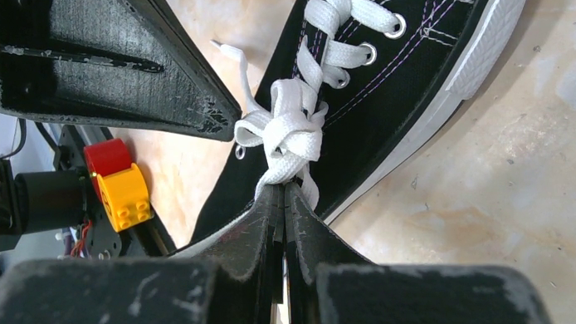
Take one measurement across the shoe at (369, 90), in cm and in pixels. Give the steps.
True span ≈ 8.5 cm
Opposite edges: (291, 13), (423, 143)
Span in pixels = √((423 − 291)² + (143 − 13)²) = 185 px
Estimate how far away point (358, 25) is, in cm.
14.4
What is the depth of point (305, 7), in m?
0.149
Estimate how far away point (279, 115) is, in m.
0.128
